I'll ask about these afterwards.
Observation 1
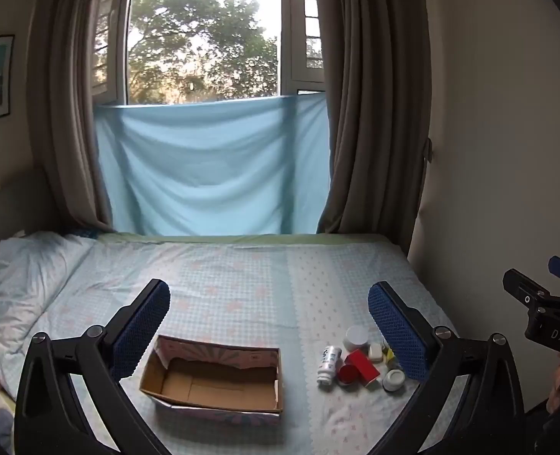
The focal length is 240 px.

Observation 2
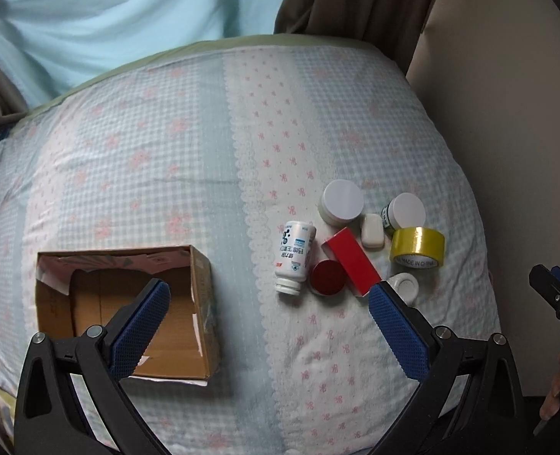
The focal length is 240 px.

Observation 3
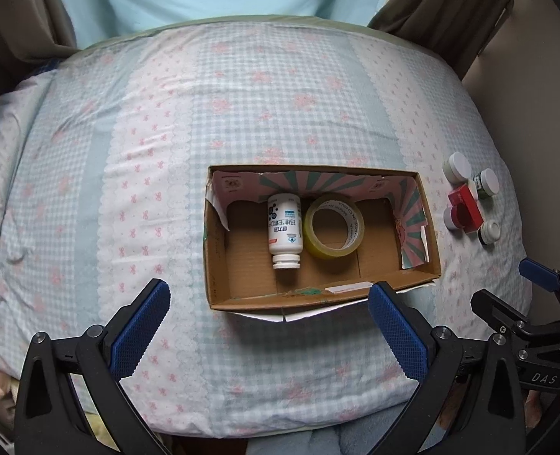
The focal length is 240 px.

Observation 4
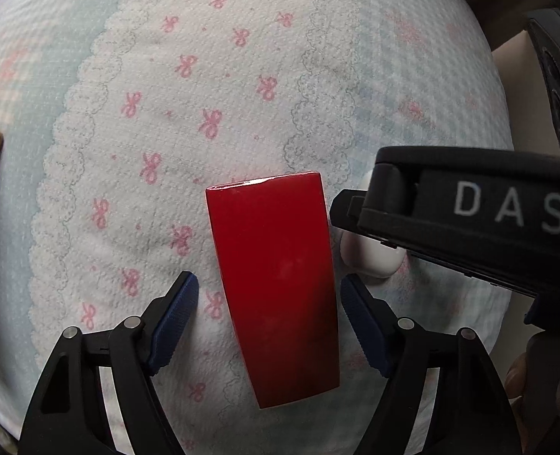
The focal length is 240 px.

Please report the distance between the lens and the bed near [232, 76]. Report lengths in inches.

4.2 inches or so.

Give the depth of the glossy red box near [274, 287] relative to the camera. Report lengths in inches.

I'd say 3.3 inches.

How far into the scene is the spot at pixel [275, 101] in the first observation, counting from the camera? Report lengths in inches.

39.9 inches from the camera.

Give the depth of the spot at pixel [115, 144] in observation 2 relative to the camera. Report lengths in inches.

16.2 inches or so.

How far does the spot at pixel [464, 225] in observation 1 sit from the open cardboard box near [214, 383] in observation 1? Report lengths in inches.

It comes to 40.2 inches.

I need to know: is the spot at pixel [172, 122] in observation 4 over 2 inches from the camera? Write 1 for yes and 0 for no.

1

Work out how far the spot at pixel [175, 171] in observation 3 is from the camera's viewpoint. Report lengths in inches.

About 14.7 inches.

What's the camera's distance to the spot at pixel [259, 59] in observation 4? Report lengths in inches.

Around 4.3 inches.

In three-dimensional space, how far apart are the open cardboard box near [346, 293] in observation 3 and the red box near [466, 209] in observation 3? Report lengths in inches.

~14.4 inches

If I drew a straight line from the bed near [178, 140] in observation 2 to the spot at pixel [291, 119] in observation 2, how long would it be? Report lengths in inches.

That's roughly 9.2 inches.

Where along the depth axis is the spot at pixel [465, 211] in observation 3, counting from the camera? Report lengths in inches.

Roughly 15.6 inches from the viewpoint.

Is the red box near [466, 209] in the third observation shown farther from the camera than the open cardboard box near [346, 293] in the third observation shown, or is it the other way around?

It's the red box.

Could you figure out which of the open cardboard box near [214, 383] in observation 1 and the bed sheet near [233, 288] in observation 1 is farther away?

The bed sheet is further.

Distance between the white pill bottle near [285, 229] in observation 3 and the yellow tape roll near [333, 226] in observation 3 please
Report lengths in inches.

I'd say 4.0 inches.

